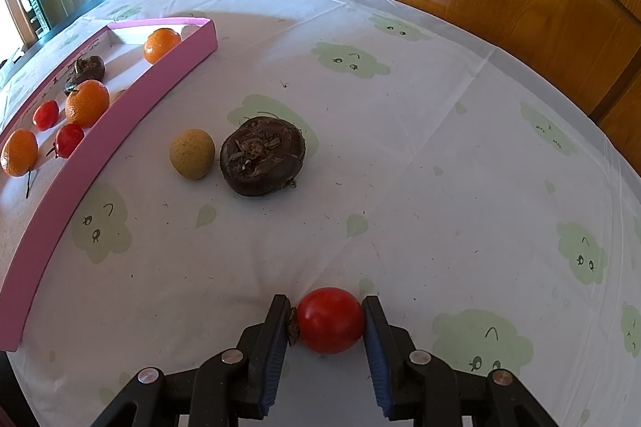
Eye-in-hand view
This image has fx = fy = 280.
Give me the range from the camera to the red tomato near (x=330, y=314). Use mm. 104
With the gripper opened to 10 mm, will the red tomato near (x=330, y=314) fit between the fingers? Reply YES or NO. NO
So how far away from us is the dark brown fruit near (x=261, y=157) in this picture in mm? 129
